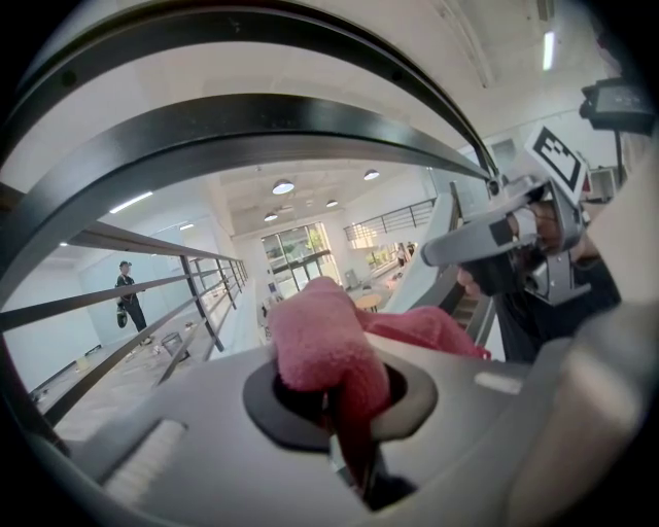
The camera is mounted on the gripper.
If you measured from the camera, would pixel [444, 150] or the handrail at [256, 133] be closer?
A. the handrail at [256, 133]
B. pixel [444, 150]
Answer: A
Which is nearer to the camera, would you say: pixel [301, 199] or pixel [210, 224]?
A. pixel [210, 224]
B. pixel [301, 199]
Answer: A
distance from camera to pixel [449, 219]?
A. 10.9 feet
B. 5.8 feet
Answer: A
